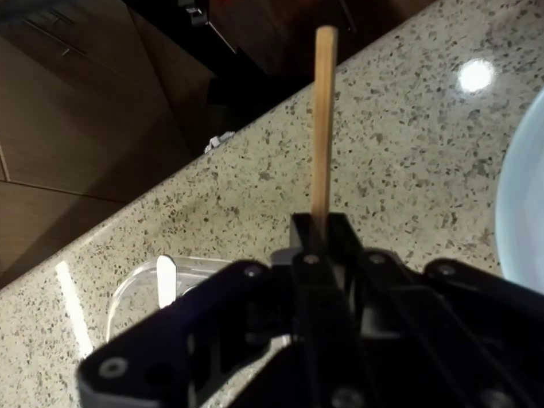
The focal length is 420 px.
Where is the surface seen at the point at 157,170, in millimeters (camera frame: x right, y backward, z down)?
(-270, -976, -78)

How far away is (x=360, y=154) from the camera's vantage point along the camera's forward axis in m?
0.284

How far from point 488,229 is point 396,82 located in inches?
4.24

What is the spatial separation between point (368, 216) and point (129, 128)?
80.5 cm

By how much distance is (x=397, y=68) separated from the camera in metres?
0.282

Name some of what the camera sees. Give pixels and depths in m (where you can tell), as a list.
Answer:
- wooden chopstick [323,124]
- countertop [411,147]: 0.273 m

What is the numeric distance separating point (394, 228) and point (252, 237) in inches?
3.84

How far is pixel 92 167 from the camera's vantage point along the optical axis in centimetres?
75.2

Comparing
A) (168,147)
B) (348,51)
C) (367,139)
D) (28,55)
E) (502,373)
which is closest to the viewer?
(502,373)

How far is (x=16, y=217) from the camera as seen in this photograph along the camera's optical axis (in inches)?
21.28

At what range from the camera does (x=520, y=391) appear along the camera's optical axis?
0.243ft

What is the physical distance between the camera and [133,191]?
83.3 cm

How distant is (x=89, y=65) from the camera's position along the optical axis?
37.11 inches

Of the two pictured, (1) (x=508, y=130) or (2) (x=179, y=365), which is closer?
(2) (x=179, y=365)

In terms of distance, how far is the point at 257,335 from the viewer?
124 mm

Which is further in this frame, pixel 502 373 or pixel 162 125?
pixel 162 125

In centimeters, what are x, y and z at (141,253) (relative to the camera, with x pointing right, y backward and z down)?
(-10.7, -33.8, 4.0)
